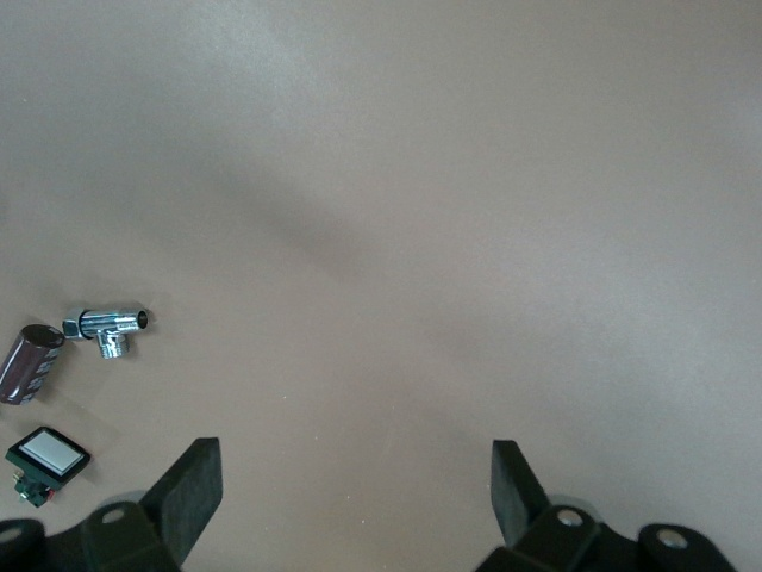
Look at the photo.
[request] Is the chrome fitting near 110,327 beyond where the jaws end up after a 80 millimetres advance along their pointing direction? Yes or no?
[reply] Yes.
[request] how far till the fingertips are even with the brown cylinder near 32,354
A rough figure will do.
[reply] Close to 19 centimetres.
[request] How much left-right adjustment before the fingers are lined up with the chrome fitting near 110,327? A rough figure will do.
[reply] Approximately 20 centimetres to the left.
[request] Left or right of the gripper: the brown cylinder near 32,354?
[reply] Easy: left.
